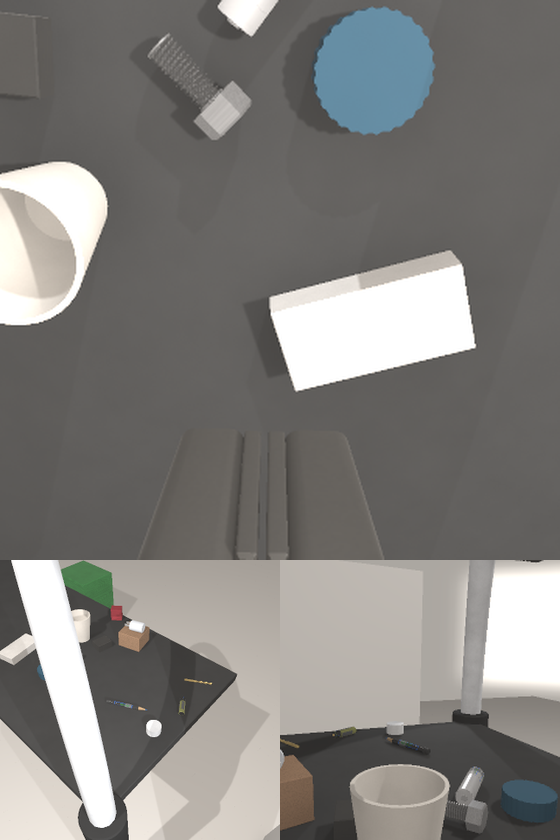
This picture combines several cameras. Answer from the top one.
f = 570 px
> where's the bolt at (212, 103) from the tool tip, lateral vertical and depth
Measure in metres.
left 0.028; up 0.036; forward 0.221
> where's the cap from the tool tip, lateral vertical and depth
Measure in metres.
right 0.050; up 0.051; forward 0.225
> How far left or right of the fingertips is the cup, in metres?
left 0.136
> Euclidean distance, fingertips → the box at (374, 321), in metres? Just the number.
0.249
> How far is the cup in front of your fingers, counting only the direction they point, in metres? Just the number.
0.221
